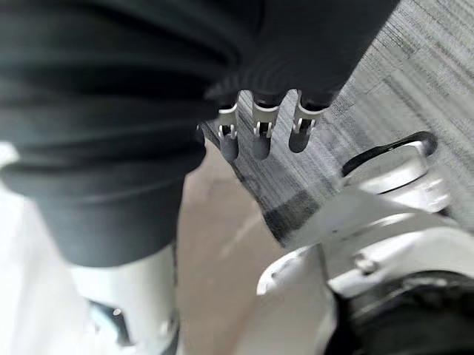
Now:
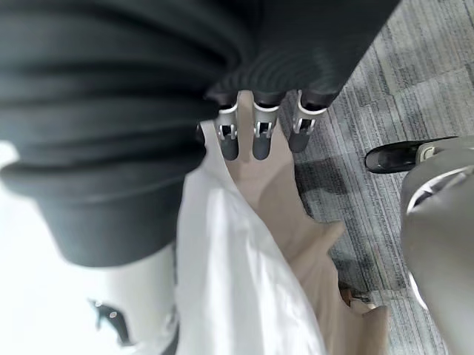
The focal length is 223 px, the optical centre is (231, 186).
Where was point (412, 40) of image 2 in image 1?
hidden
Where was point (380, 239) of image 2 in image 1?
hidden
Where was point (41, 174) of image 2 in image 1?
on the gripper
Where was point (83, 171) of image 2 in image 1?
on the gripper
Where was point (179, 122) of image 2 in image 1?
on the gripper
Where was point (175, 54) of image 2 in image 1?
on the gripper
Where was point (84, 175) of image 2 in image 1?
on the gripper
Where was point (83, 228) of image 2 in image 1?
on the gripper
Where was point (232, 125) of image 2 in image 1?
on the gripper
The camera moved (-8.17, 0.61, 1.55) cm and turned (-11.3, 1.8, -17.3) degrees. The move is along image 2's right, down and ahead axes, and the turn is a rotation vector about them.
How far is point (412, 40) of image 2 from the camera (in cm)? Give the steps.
Same point in image 1: hidden, so can't triangulate
Depth ~ 48.9 cm
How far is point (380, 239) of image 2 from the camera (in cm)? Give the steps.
Same point in image 1: hidden, so can't triangulate
Depth ~ 57.2 cm
